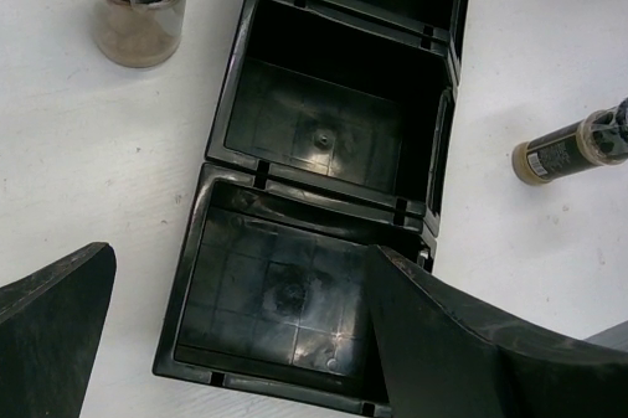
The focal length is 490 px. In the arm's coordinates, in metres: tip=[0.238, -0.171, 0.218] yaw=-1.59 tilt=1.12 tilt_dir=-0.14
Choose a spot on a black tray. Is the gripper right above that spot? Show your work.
Black tray: pixel (268, 316)
Going straight down, the gripper lands at: (193, 278)
Offset right in the image ≈ 0.062 m
Offset up in the image ≈ -0.023 m
Image right, in the arm's axes = (cos(yaw), sin(yaw)) = (cos(-1.59), sin(-1.59)) = (-0.019, -1.000)
Image up, in the arm's axes = (-sin(yaw), cos(yaw)) = (1.000, -0.019)
Move = offset right · image right + offset up · image up = 0.062 · (-0.019, -1.000) + (-0.023) · (1.000, -0.019) = (-0.024, -0.062) m
Goal = tip + move = (0.238, -0.171) + (-0.024, -0.062) = (0.214, -0.233) m
Distance to move = √((-0.024)² + (-0.062)²) = 0.066 m
Lined up (within 0.02 m)? 0.066 ≥ 0.02, so no
